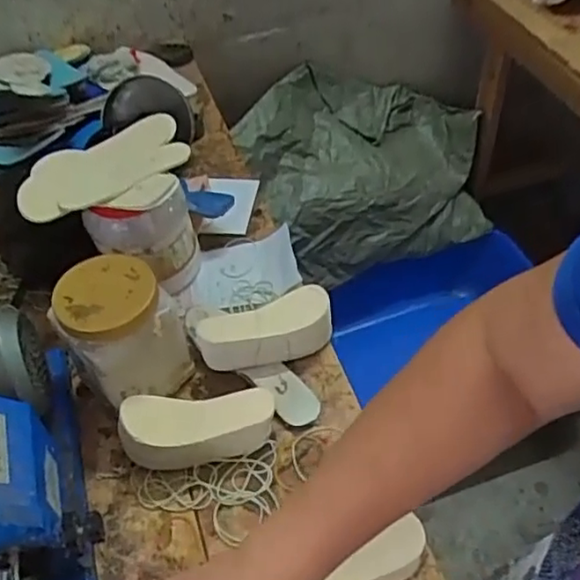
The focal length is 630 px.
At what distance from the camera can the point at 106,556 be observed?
0.686 m

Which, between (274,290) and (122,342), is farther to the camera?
(274,290)

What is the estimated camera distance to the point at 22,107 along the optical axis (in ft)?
3.802

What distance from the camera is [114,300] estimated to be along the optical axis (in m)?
0.704

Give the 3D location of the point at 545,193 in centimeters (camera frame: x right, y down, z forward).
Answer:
(69.8, -26.3, 178.5)

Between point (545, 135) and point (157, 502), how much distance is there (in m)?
1.420

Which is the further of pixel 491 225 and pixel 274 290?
pixel 491 225

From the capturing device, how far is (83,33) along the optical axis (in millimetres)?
1345

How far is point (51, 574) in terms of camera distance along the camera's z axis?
606mm

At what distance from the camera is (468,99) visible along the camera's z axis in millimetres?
2115

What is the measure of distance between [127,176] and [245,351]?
0.873 ft

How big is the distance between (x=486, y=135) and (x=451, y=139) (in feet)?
0.309

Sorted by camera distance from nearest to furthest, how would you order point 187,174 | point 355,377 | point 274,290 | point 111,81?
point 274,290
point 187,174
point 111,81
point 355,377

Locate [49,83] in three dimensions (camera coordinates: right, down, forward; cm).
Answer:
(-45.4, -38.9, 120.9)

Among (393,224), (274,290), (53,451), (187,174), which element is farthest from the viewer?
(393,224)

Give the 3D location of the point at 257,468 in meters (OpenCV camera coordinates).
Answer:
(-0.039, 0.213, 0.743)

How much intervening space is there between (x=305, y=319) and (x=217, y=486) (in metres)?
0.231

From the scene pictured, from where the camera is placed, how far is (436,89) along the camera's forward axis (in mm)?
1979

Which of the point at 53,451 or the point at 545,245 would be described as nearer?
the point at 53,451

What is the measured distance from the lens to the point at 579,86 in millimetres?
1150

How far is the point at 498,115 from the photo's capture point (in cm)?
160.6

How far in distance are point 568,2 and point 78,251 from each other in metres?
1.074

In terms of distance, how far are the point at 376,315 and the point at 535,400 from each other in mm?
1311
